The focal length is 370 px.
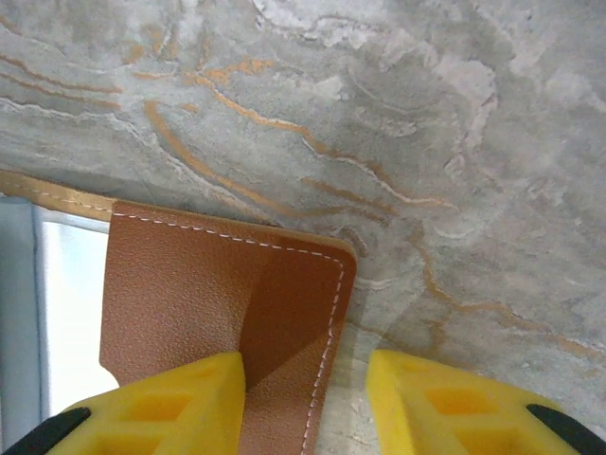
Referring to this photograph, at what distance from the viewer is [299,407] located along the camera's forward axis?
9.4 cm

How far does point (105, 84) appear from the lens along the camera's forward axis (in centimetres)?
8.4

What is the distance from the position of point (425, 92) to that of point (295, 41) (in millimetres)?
29

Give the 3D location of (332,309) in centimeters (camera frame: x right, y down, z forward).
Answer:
(0.7, 1.9, 8.6)

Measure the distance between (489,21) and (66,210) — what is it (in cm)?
10.4

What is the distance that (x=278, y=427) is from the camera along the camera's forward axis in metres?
0.096

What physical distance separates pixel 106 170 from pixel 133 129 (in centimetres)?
1.3

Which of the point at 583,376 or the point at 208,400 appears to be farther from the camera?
the point at 583,376

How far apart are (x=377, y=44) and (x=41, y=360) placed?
0.120 metres

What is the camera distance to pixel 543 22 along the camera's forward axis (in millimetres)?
71

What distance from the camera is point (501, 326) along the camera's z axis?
0.284 feet

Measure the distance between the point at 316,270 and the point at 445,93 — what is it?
4.6 cm

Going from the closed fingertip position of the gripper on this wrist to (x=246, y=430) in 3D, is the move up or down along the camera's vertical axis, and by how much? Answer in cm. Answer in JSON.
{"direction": "down", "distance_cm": 1.8}

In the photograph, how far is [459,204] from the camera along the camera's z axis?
0.081 m

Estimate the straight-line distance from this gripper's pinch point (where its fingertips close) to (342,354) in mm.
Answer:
9

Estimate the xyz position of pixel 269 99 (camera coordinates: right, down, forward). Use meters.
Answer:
(-0.008, -0.028, 0.080)

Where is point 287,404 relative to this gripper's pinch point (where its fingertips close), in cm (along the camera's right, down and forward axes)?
(-0.5, 0.9, 0.0)

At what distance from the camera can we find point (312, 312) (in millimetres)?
87

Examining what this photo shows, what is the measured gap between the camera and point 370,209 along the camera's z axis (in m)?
0.084

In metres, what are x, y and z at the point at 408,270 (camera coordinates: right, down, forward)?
(0.024, 0.010, 0.086)

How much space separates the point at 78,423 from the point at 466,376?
7.1 centimetres

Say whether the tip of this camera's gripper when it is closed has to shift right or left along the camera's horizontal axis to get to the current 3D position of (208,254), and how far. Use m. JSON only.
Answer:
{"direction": "left", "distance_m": 0.023}

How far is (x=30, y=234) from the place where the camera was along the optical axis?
0.093 metres

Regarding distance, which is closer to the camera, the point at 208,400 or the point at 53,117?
the point at 208,400
